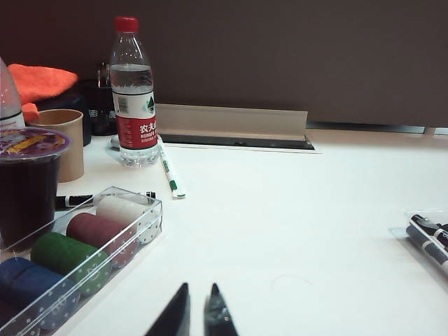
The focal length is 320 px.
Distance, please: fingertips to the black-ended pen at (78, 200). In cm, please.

The black-ended pen at (78, 200) is 37 cm away.

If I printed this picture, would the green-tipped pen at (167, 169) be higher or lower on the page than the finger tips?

The green-tipped pen at (167, 169) is higher in the picture.

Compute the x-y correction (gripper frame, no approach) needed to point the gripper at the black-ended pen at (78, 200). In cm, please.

Aligning the claw with the black-ended pen at (78, 200) in the gripper frame takes 19 cm to the left and 16 cm down.

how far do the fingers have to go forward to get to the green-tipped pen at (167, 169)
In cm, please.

About 39 cm, forward only.

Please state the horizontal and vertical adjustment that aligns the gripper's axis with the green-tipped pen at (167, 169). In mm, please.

To line the gripper up with the green-tipped pen at (167, 169) in its own frame, it should move 97 mm to the left and 174 mm down.

